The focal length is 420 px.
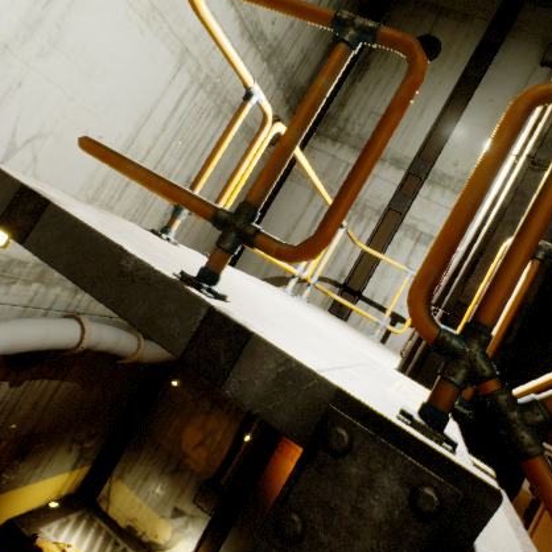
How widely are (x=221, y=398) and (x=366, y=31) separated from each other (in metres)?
10.4

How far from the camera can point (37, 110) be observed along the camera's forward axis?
609cm

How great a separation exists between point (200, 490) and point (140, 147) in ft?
26.0

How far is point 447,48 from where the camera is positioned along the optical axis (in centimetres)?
1061

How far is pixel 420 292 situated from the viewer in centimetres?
143

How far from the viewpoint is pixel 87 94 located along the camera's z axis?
6517 millimetres

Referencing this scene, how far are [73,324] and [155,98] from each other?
3.98 m

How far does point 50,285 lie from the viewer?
7.80 metres

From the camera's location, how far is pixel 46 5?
18.1ft

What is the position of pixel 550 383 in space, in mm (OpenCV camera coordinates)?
(1838, 719, 2661)

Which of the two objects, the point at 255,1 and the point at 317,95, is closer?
the point at 317,95

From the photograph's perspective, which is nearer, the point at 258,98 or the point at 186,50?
the point at 258,98

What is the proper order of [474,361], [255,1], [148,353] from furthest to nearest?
[148,353] > [255,1] > [474,361]

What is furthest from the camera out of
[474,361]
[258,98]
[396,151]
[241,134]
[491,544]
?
[396,151]

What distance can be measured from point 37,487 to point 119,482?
6.20ft

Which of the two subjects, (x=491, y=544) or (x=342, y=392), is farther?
(x=491, y=544)

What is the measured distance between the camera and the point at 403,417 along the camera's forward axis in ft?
4.43

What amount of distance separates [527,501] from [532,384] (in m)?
7.65

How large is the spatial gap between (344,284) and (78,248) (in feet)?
28.9

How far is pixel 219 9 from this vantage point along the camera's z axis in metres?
7.56

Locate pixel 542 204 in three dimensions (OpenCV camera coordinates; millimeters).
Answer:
(915, -247, 1337)

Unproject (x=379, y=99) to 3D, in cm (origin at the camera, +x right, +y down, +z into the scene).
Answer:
(286, -483, 1102)

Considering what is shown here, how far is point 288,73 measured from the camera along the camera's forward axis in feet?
33.1
